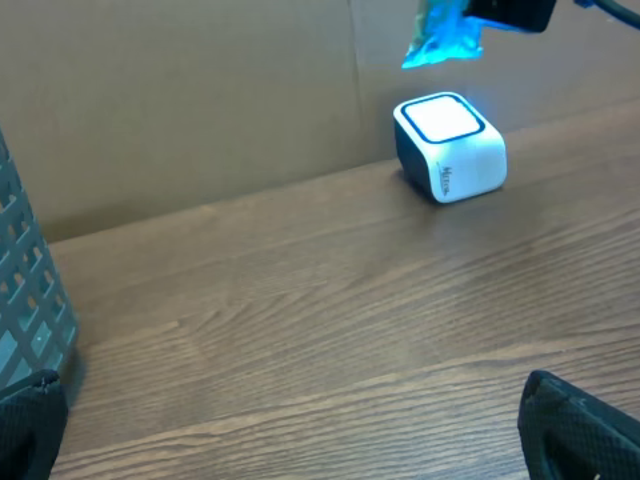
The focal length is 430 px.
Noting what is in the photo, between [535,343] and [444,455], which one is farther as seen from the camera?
[535,343]

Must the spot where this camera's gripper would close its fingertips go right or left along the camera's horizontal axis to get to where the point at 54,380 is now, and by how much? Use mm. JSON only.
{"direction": "left", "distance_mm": 48}

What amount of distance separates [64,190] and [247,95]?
29.4 cm

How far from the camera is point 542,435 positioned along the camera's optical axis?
0.267 feet

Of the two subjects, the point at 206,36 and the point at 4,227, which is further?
the point at 206,36

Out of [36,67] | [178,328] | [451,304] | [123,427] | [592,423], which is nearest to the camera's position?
[592,423]

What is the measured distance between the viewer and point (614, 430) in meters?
0.070

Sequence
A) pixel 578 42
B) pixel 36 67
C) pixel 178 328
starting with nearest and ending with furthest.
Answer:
pixel 178 328 < pixel 36 67 < pixel 578 42

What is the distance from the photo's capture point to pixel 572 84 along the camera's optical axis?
63.1 centimetres

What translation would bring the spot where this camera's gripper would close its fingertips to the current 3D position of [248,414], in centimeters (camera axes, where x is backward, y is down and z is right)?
(-19.8, 8.5, -4.1)

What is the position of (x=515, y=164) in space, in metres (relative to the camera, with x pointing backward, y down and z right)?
(-0.548, -0.092, 0.238)

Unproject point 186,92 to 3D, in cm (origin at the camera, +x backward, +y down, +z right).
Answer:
(-55.3, -19.2, -17.5)

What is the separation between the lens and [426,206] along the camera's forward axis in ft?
1.638

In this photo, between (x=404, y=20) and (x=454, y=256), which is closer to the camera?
(x=454, y=256)

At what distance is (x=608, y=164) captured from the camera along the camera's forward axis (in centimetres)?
50.7

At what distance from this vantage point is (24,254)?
0.912 ft

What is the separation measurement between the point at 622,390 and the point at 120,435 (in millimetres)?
322

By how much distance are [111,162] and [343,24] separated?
35.9 centimetres

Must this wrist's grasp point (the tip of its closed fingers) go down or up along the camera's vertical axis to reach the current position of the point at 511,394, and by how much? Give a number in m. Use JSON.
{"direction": "down", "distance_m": 0.061}

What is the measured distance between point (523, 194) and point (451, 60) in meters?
0.221

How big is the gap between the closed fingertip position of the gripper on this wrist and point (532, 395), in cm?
5.0

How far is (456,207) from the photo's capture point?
1.589ft

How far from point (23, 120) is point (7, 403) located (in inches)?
23.67

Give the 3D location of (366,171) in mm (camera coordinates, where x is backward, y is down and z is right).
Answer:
(-612, -96, 63)

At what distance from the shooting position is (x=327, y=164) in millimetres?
631

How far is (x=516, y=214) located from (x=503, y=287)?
12.1 cm

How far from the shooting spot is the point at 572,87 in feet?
2.078
